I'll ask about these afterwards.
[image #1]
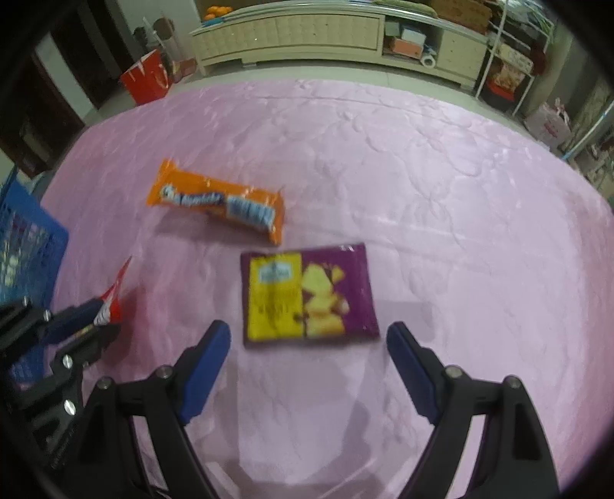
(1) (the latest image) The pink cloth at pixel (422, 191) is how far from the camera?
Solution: 0.149 meters
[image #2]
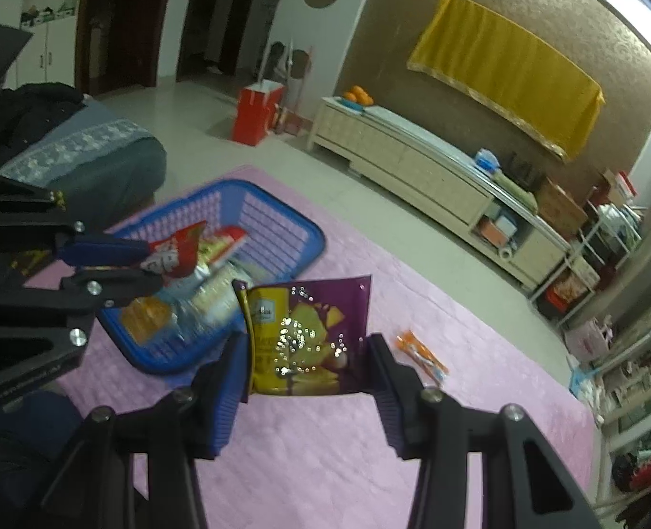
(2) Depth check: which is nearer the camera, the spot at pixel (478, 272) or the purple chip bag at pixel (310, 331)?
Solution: the purple chip bag at pixel (310, 331)
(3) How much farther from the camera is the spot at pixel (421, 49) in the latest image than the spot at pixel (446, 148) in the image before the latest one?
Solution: 1.134 meters
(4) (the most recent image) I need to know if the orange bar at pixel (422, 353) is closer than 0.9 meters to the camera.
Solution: yes
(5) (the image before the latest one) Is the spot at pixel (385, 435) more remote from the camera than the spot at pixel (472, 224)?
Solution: no
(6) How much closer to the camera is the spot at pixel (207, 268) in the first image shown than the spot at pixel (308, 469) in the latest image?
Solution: 0.129 meters
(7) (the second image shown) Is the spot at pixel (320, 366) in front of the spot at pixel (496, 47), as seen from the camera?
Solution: yes
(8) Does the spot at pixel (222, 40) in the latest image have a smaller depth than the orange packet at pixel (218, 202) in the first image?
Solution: no
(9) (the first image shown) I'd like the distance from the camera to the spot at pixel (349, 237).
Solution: 0.142 meters
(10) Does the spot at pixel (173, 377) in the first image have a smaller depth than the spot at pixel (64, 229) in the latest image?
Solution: yes
